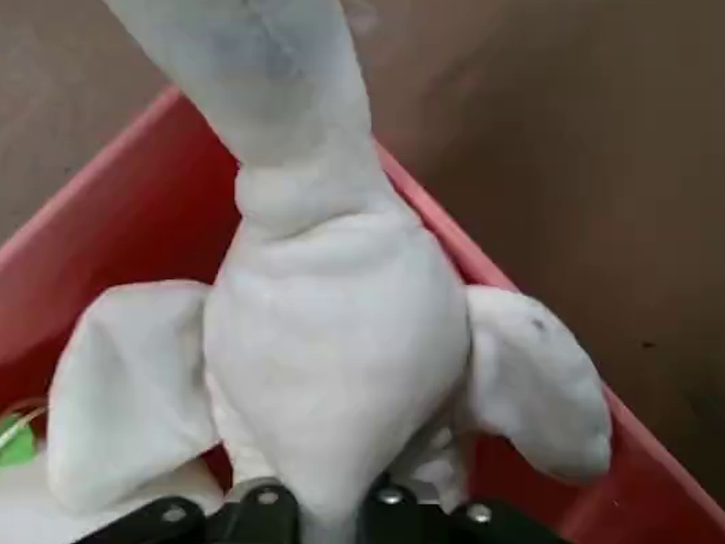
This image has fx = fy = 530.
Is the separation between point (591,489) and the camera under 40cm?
yes
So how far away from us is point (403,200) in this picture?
13.2cm
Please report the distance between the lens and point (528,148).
23.9cm
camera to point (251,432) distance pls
12.8cm
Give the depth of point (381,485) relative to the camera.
11.9cm
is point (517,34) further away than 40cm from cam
no
